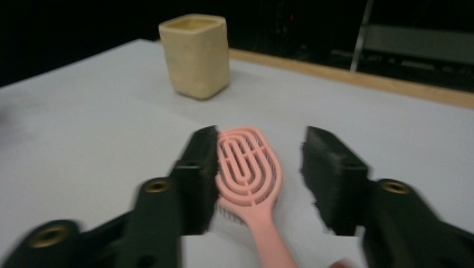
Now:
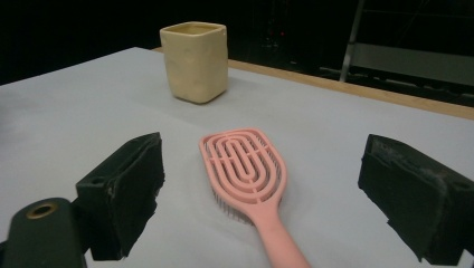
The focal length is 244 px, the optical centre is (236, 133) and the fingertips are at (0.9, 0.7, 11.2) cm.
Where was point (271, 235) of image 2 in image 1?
[262, 238]
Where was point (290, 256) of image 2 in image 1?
[278, 257]
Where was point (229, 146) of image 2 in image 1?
[227, 147]
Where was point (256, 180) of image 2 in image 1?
[251, 182]
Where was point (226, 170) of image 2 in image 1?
[222, 172]
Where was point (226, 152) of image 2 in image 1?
[223, 153]
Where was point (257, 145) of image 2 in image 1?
[254, 146]
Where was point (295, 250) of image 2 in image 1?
[284, 251]
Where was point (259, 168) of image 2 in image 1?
[255, 169]
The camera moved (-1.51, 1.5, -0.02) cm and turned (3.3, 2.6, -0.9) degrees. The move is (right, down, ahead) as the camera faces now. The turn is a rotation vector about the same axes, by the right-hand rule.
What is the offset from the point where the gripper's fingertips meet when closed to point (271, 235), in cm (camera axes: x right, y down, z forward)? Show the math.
In image 1: (262, 238)
Lens distortion: small
With the camera's turn undone = (262, 238) rotated by (-3.3, -2.6, 0.9) degrees = (250, 255)
Shift in x = 250 − 271 = -21 px
Pixels from centre = 250 − 236 = 14 px
Depth = (focal length × move right − pixels from centre × move ahead) ÷ shift = (244 × (-1.51) − 14 × (-0.02)) ÷ (-21) = (-368.44 − (-0.28)) ÷ (-21) = -368.16 ÷ (-21) = 17.5 cm
Right of the camera = (x − centre x) × depth ÷ focal length = (271 − 236) × 17.5 ÷ 244 = 2.5 cm
Down from the camera = (y − centre y) × depth ÷ focal length = (235 − 133) × 17.5 ÷ 244 = 7.3 cm
From the fingertips = (right, down, depth) − fingertips = (2.5, 7.3, 17.5) − (0.9, 0.7, 11.2) = (1.6, 6.6, 6.3) cm
Is that point where the fingertips would close? no
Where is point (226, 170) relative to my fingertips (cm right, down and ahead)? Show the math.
In image 1: (222, 172)
Lens distortion: small
With the camera's turn undone = (222, 172) rotated by (-3.3, -2.6, 0.9) degrees = (210, 186)
Shift in x = 210 − 226 = -16 px
Pixels from centre = 210 − 236 = -26 px
Depth = (focal length × move right − pixels from centre × move ahead) ÷ shift = (244 × (-1.51) − (-26) × (-0.02)) ÷ (-16) = (-368.44 − 0.52) ÷ (-16) = -368.96 ÷ (-16) = 23.1 cm
Right of the camera = (x − centre x) × depth ÷ focal length = (226 − 236) × 23.1 ÷ 244 = -0.9 cm
Down from the camera = (y − centre y) × depth ÷ focal length = (170 − 133) × 23.1 ÷ 244 = 3.5 cm
From the fingertips = (right, down, depth) − fingertips = (-0.9, 3.5, 23.1) − (0.9, 0.7, 11.2) = (-1.8, 2.8, 11.9) cm
Is that point where the fingertips would close? no
